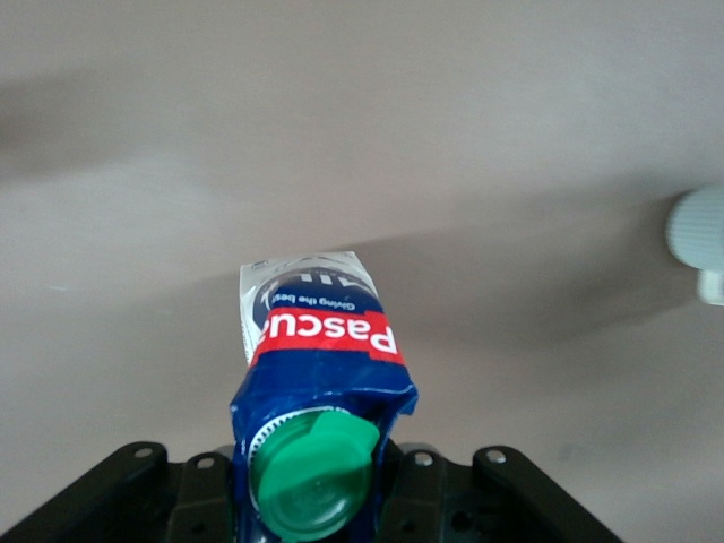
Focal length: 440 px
From the lens, the milk near (322, 339) is about 13.3cm away.
Pixel (526, 421) has a depth from the camera of 43.5cm.
Comparing pixel (682, 180) and pixel (144, 511), the smaller distance from the camera belongs to pixel (144, 511).
Comparing pixel (109, 526) and pixel (258, 129), the more distant object is pixel (258, 129).
The distance from the camera to pixel (557, 71) is 37.6cm.
Straight-line distance, pixel (109, 526) to the milk near (322, 339): 6.7cm.
